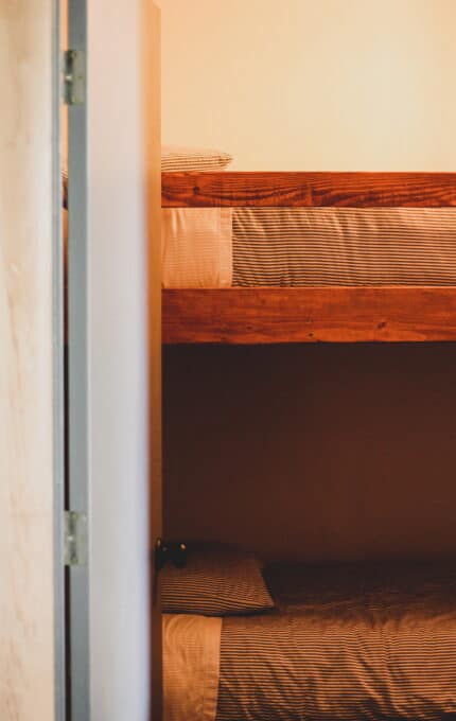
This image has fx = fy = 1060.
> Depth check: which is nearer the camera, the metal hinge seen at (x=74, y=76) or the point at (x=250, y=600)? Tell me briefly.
Looks like the metal hinge seen at (x=74, y=76).
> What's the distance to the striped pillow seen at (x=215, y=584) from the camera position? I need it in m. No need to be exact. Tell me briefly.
3.0 m from the camera.
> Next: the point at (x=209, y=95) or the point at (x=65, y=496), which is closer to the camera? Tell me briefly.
The closer one is the point at (x=65, y=496).
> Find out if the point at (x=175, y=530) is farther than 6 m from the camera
no
